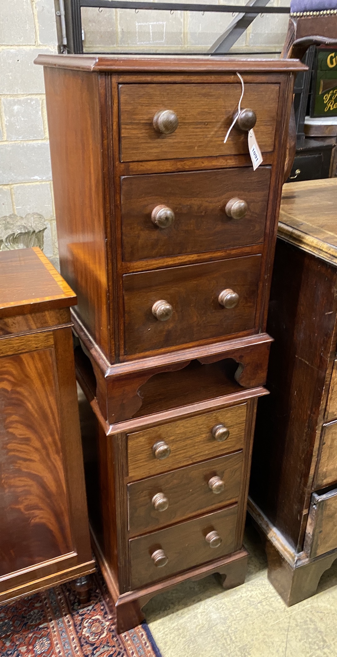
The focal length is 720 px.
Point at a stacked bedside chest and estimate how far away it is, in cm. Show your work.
Position in the image: (167, 299)
Edges: (140, 619), (167, 59)
Size in the image = √((167 − 140)² + (619 − 59)²) = 561 px
Physical size ≈ 94.5 cm
Distance from the camera = focal length × physical size ÷ size in the image = 720 × 94.5 ÷ 561 = 121.3 cm
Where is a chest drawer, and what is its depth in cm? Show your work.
Position in the image: (194, 119)
Edges: (120, 124), (276, 112)
Size in the image = √((276 − 120)² + (124 − 112)²) = 156 px
Physical size ≈ 23.7 cm
Distance from the camera = focal length × physical size ÷ size in the image = 720 × 23.7 ÷ 156 = 109.4 cm
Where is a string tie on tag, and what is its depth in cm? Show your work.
Position in the image: (238, 108)
Edges: (225, 143), (239, 73)
Size in the image = √((239 − 225)² + (143 − 73)²) = 71 px
Physical size ≈ 11.0 cm
Distance from the camera = focal length × physical size ÷ size in the image = 720 × 11.0 ÷ 71 = 111.5 cm
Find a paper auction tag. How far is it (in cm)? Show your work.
Position in the image: (254, 150)
Edges: (250, 130), (257, 167)
Size in the image = √((257 − 250)² + (167 − 130)²) = 38 px
Physical size ≈ 6.0 cm
Distance from the camera = focal length × physical size ÷ size in the image = 720 × 6.0 ÷ 38 = 113.7 cm
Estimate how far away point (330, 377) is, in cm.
133.9
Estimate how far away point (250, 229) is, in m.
1.225
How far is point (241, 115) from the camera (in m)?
1.111
